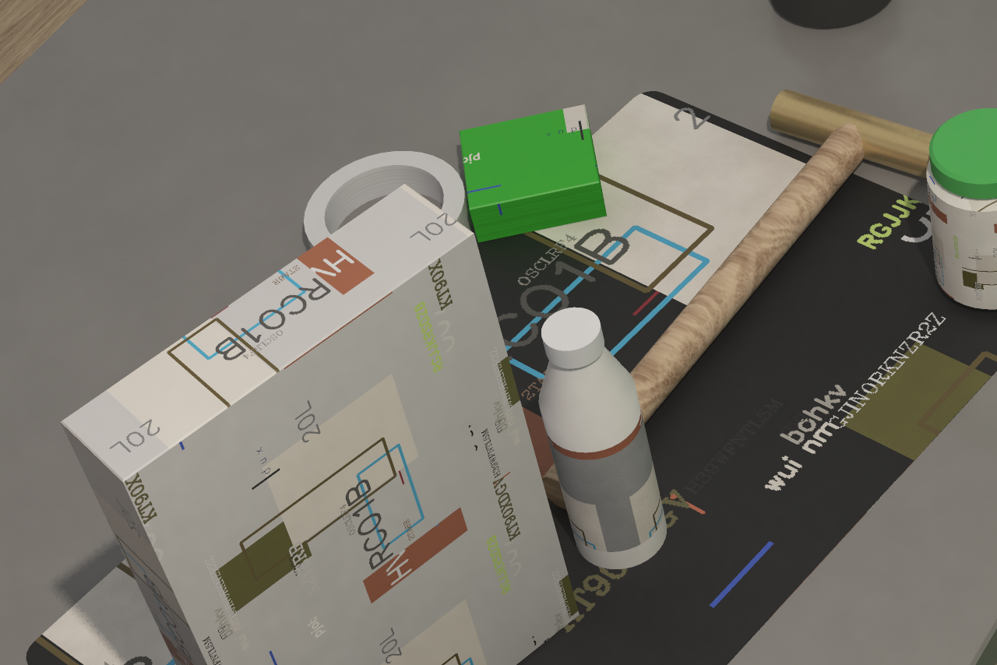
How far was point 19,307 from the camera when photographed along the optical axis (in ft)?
5.114

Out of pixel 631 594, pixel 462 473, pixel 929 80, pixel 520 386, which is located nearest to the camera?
pixel 462 473

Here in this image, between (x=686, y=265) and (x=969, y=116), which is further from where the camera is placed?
(x=686, y=265)

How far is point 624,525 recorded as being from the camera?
50.85 inches

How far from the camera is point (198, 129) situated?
165.0cm

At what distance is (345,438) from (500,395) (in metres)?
0.092

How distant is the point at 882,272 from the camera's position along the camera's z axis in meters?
1.433

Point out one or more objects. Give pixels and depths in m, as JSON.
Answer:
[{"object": "bottle", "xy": [599, 445], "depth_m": 1.246}]

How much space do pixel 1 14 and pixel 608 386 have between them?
2.245 meters

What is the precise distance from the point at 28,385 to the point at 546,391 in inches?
16.10

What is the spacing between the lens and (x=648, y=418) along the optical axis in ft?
4.515

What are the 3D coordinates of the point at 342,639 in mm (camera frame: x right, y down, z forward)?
(-75, 148, 1182)

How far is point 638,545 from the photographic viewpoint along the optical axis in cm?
130.6

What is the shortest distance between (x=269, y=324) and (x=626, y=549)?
302mm

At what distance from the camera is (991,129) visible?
4.425 feet

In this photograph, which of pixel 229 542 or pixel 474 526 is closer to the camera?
pixel 229 542

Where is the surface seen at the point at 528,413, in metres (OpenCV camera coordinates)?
(0.017, 0.046, 1.409)

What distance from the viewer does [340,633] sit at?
1179mm
